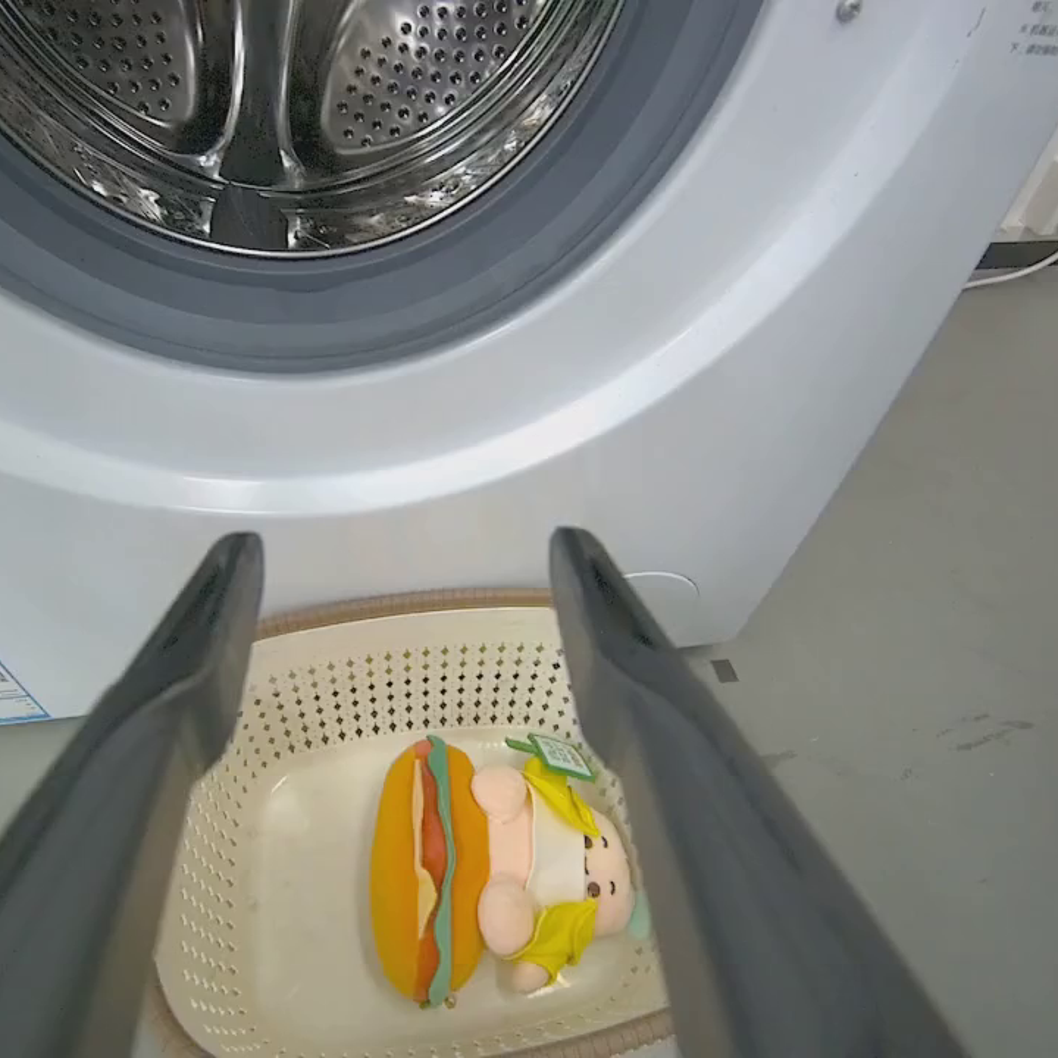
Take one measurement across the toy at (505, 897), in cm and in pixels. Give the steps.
Actual size: about 12.7 cm
Opposite edges: (487, 767), (519, 991)
Size in pixels = sqrt((519 - 487)^2 + (991 - 767)^2) = 226 px
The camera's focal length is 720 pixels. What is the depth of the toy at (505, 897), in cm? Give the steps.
Distance = focal length * actual size / size in pixels = 720 * 12.7 / 226 = 40.5 cm
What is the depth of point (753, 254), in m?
0.321
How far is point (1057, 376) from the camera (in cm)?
83.3
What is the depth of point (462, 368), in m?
0.353
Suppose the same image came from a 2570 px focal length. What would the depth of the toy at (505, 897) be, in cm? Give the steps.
Distance = focal length * actual size / size in pixels = 2570 * 12.7 / 226 = 144.4 cm
